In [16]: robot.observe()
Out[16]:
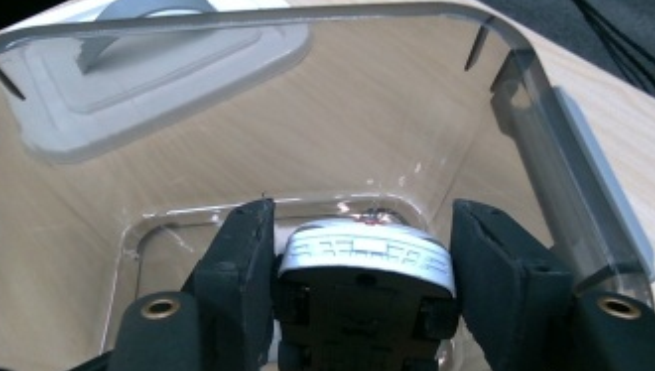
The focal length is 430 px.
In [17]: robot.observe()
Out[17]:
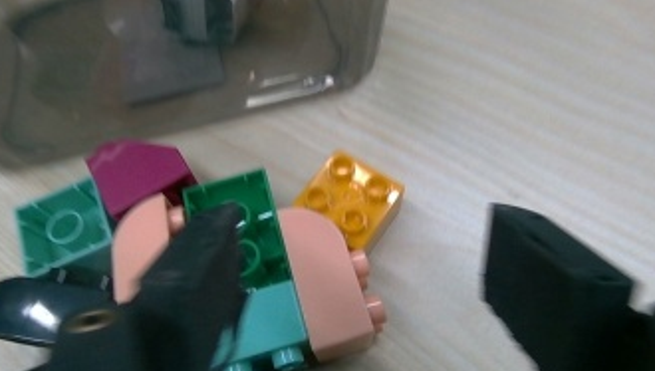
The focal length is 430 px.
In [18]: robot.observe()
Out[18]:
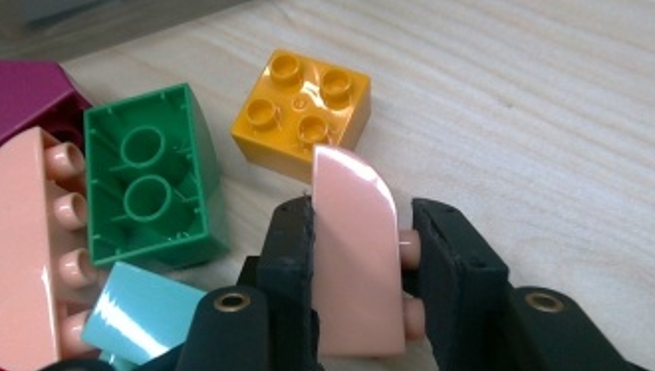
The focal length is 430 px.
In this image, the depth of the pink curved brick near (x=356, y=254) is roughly 0.09 m.
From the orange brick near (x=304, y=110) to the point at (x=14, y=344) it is 0.09 m.
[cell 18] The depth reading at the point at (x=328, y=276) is 0.09 m.
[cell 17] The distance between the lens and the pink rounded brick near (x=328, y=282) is 0.13 m.
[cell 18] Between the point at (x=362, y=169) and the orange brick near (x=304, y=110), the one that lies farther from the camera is the orange brick near (x=304, y=110).
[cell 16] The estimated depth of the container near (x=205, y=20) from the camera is 0.18 m.
